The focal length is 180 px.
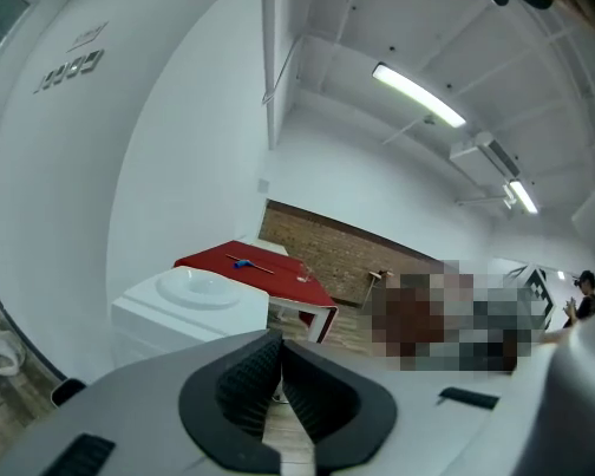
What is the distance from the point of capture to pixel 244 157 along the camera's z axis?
4.581ft

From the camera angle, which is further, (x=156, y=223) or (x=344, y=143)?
(x=344, y=143)

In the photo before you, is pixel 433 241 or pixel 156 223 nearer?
pixel 156 223

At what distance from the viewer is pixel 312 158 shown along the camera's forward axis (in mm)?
2759

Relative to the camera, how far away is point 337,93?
224.1cm

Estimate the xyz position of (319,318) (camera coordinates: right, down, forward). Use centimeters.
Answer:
(11.4, 39.7, 83.1)

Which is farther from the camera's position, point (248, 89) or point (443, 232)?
point (443, 232)

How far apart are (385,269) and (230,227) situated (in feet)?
9.034

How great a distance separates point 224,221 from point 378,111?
2702 mm

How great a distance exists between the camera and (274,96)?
1.376 meters

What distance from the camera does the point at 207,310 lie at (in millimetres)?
283

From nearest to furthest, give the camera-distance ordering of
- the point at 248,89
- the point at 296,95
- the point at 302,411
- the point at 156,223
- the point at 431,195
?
1. the point at 302,411
2. the point at 156,223
3. the point at 248,89
4. the point at 296,95
5. the point at 431,195

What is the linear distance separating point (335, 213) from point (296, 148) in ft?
3.965

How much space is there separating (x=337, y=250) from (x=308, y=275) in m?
1.936

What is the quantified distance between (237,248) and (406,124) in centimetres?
298.9

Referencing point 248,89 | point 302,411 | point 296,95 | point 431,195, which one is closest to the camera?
point 302,411

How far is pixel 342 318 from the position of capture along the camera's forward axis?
2476mm

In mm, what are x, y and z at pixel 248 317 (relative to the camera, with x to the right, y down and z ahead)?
(-95, 155, 319)

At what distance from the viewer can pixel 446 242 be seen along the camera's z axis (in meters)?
3.111

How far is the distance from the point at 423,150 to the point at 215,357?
3.858 m

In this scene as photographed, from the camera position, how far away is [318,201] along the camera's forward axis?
281.7cm

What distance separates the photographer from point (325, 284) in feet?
9.884

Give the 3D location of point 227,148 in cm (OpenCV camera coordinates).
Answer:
(-40.1, -53.6, 94.9)
